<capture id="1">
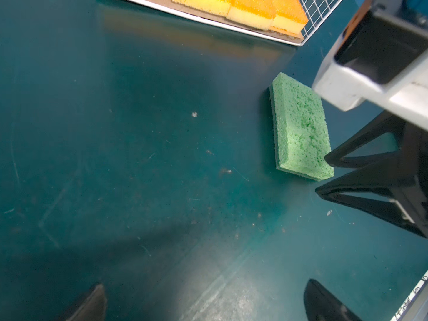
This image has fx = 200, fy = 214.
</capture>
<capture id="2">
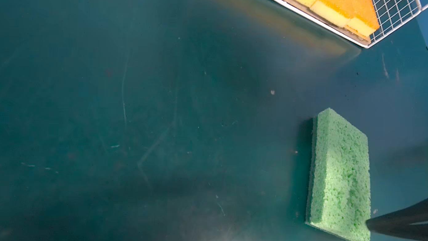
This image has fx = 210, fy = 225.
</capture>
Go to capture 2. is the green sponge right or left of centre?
right
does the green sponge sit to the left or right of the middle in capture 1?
right
